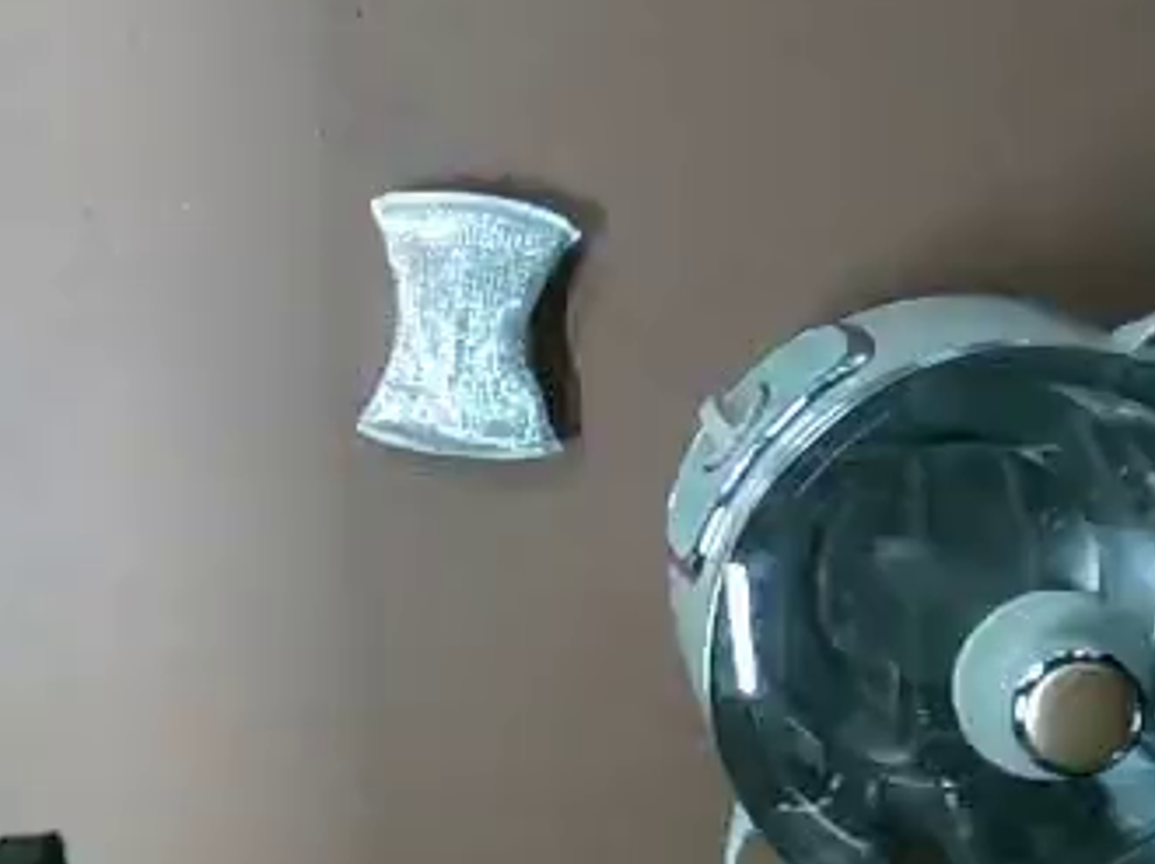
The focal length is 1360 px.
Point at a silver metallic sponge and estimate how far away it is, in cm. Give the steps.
Location: (470, 253)
Opposite edges: (459, 457), (478, 195)
Size in the image = √((478 - 459)² + (457 - 195)²) = 263 px
Real size ≈ 11.9 cm
Distance from the camera = focal length × real size / size in the image = 1360 × 11.9 / 263 = 61.5 cm
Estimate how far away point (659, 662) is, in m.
0.646
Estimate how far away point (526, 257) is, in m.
0.604
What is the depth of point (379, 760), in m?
0.656
